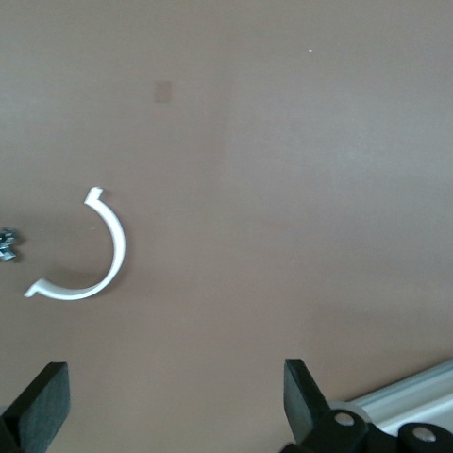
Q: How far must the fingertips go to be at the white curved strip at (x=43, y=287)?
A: Approx. 0.449 m
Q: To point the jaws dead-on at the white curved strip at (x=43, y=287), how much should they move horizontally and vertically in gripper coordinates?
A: Left by 0.228 m and down by 0.057 m
